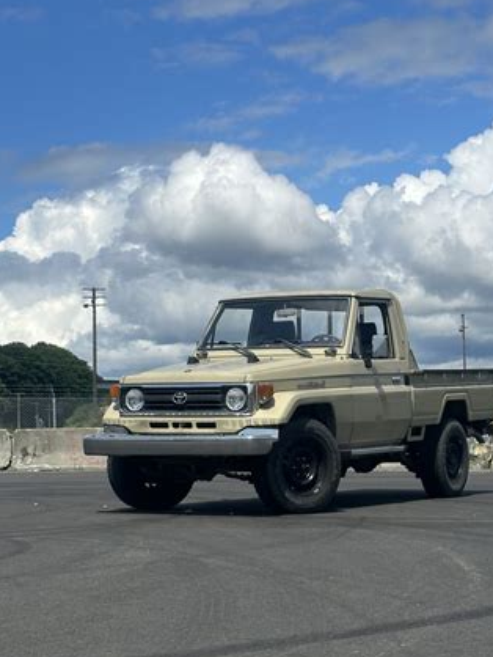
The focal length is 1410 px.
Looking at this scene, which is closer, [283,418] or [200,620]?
[200,620]

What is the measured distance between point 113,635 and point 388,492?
1021 centimetres

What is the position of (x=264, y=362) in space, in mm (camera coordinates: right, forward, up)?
(180, 13998, -336)

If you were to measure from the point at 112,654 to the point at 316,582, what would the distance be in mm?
2435

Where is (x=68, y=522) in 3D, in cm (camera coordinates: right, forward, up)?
(-169, 1337, -184)

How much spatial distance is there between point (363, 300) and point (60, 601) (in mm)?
7072

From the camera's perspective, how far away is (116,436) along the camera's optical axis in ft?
44.6

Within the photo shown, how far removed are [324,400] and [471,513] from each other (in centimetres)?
181

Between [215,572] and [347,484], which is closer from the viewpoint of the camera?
[215,572]

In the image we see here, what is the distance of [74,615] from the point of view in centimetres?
791

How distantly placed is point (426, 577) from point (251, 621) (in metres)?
1.95

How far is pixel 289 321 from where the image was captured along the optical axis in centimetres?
1467

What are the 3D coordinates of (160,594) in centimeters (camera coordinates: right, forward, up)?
(-52, 856, -162)

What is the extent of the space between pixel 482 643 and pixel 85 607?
2473 mm

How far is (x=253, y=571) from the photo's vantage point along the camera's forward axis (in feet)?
31.0

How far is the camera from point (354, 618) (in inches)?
298

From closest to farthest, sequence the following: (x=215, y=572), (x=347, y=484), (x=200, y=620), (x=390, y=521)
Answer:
(x=200, y=620) → (x=215, y=572) → (x=390, y=521) → (x=347, y=484)

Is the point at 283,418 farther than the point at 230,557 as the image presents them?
Yes

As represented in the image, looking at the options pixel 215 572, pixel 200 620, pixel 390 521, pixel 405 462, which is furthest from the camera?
pixel 405 462

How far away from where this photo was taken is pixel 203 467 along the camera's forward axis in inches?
532

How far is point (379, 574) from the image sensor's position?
364 inches

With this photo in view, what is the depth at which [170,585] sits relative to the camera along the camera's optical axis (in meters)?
8.94

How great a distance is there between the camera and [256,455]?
12928mm
